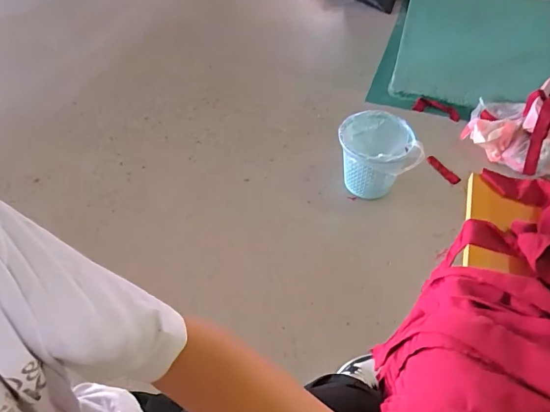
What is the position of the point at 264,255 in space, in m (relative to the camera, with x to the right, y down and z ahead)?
(-0.038, 0.180, 1.401)

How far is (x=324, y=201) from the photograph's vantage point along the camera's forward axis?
1504mm

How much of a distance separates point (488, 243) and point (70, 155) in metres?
1.841

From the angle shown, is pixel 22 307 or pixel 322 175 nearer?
pixel 22 307

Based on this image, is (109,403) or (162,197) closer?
(109,403)

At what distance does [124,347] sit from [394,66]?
1.842 metres

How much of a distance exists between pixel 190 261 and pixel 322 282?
0.484 m

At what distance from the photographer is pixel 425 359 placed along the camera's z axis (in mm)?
447

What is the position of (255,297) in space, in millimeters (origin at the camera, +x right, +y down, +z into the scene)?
(-68, 321, 1341)

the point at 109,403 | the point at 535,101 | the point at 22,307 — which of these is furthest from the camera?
the point at 535,101

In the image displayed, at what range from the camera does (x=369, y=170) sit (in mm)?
1348

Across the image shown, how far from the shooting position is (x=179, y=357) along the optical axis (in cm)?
33.5

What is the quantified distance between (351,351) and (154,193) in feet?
3.135

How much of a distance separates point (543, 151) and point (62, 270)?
164.0 cm

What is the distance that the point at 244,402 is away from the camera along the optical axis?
1.039 ft

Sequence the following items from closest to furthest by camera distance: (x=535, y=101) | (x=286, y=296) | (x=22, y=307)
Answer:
(x=22, y=307) → (x=286, y=296) → (x=535, y=101)

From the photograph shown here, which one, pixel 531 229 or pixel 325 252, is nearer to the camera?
pixel 531 229

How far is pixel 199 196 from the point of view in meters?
1.494

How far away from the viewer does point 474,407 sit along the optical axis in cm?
37.1

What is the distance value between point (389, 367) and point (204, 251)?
0.940m

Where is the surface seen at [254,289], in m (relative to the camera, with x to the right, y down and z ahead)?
(-0.074, 0.295, 1.356)

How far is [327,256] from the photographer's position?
4.427ft

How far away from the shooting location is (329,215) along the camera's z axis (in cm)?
138.5
